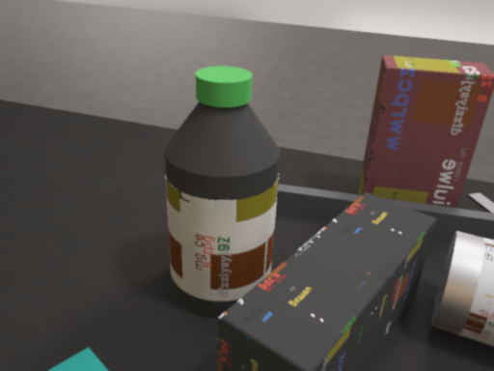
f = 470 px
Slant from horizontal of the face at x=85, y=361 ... 0°
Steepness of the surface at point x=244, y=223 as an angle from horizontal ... 90°
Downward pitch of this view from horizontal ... 30°
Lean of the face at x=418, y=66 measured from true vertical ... 88°
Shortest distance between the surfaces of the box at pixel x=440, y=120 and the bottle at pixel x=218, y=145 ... 116 mm
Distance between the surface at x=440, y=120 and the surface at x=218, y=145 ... 198 mm
